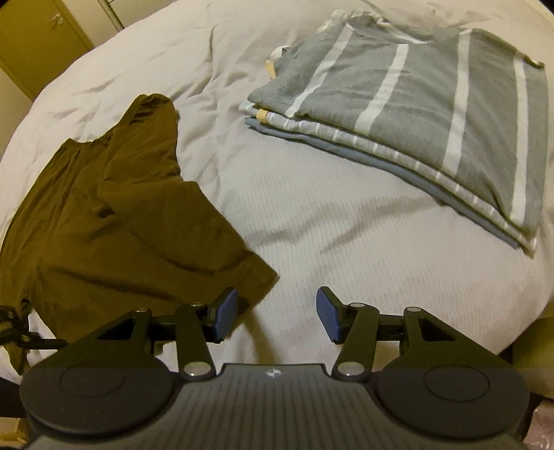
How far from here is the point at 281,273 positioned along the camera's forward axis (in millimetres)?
195

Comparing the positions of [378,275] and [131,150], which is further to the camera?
[131,150]

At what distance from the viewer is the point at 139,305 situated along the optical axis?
0.686 ft

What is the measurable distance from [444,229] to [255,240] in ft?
0.503

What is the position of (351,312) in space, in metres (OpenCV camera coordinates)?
(0.030, 0.030, 0.099)

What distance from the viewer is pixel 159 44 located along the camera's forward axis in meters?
0.522

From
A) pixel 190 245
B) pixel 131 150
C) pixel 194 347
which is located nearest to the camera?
pixel 194 347

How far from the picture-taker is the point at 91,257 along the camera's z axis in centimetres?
24.2

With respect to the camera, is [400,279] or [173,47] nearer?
[400,279]

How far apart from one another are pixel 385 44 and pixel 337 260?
28.9cm

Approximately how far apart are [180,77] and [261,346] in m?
0.480

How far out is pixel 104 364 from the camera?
0.167 feet

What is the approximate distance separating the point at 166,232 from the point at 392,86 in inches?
10.39

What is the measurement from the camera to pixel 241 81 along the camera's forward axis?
13.23 inches

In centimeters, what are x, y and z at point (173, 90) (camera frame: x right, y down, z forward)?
(-18.8, -26.6, 38.3)

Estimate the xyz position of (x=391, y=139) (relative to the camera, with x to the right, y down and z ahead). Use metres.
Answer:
(0.095, -0.083, 0.191)

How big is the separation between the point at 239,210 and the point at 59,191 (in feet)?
1.274

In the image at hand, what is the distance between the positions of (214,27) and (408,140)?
57.8 centimetres

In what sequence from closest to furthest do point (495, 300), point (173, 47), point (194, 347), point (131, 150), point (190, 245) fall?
point (194, 347)
point (495, 300)
point (190, 245)
point (131, 150)
point (173, 47)

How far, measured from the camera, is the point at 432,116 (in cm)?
18.9

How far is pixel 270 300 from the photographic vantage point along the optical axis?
0.619ft

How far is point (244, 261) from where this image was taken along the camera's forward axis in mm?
198

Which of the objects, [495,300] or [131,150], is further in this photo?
[131,150]
